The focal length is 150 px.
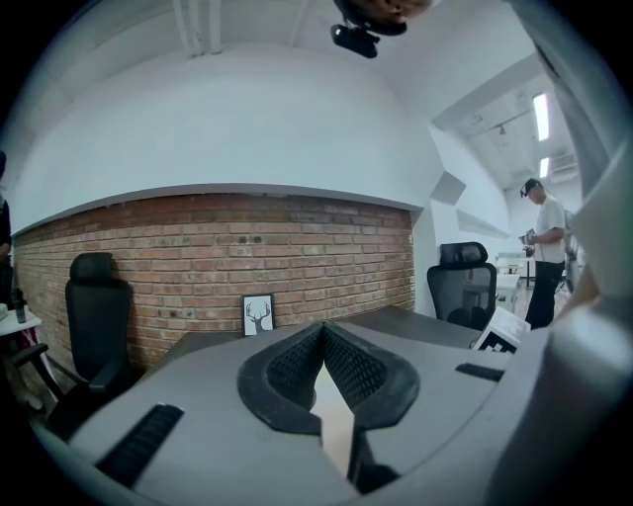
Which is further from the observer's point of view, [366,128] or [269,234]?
[366,128]

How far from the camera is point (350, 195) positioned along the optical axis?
73.7 centimetres

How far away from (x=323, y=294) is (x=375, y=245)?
1.442 ft

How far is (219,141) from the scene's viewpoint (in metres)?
0.52

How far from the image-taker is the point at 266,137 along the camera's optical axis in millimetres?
595

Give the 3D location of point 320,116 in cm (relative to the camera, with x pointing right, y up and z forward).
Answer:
(0.9, 79.9, 69.9)

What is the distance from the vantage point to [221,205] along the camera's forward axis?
2.109 ft

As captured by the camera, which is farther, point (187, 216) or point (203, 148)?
point (187, 216)

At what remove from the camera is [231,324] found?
0.62 metres

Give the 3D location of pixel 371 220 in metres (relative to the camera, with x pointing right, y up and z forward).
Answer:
(0.330, 0.193, 0.907)

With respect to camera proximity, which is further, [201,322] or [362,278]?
[362,278]

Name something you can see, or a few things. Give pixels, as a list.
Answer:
- person (543, 251)
- folder (334, 420)

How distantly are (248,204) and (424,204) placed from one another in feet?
3.67

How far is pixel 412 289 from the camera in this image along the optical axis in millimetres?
986

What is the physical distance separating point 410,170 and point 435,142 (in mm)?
272

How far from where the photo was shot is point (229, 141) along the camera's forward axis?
1.772 feet

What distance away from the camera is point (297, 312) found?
721mm

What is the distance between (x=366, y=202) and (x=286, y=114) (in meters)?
0.68
